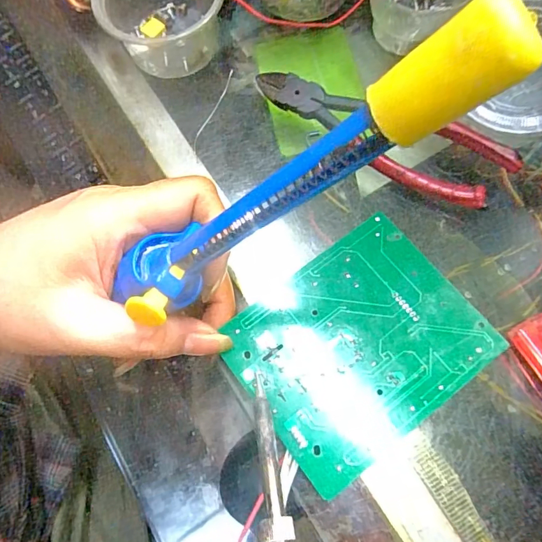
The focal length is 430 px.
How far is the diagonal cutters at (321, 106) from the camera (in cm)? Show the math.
Endpoints: (255, 81), (518, 171)
Actual span ~ 16.0 cm
Span in the image = sqrt((518 - 255)**2 + (171 - 81)**2) = 278 px
Depth = focal length * actual span / span in the image = 430 * 16.0 / 278 = 24.7 cm
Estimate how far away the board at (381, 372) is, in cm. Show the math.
Endpoints: (277, 435), (453, 284)
Actual span ~ 11.3 cm
Span in the image = sqrt((453 - 277)**2 + (435 - 284)**2) = 232 px
Depth = focal length * actual span / span in the image = 430 * 11.3 / 232 = 20.9 cm
